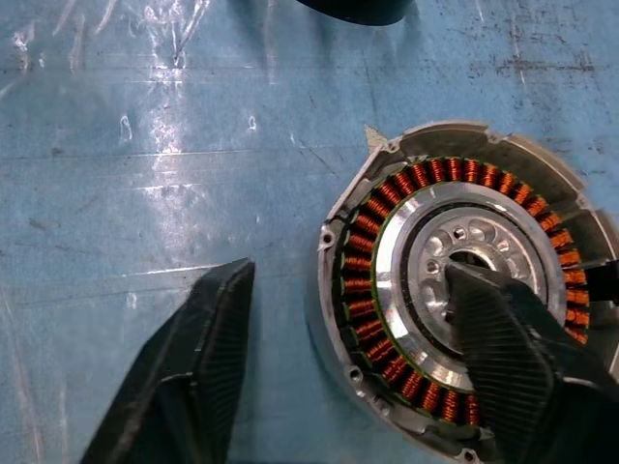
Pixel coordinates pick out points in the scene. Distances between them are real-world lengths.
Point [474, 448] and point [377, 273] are 2 inches apart.
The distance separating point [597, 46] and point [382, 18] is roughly 5 inches.
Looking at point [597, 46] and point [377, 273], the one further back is point [597, 46].
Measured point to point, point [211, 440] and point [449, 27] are 7 inches apart.
